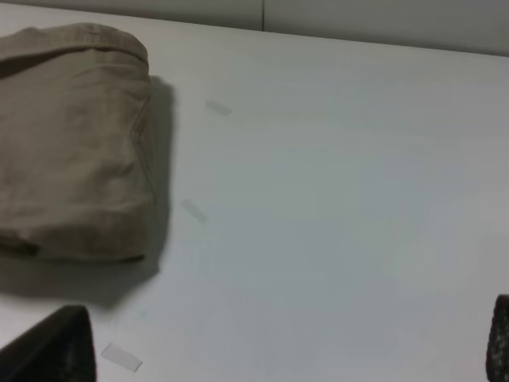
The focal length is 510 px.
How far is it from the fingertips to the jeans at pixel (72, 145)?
34.9 cm away.

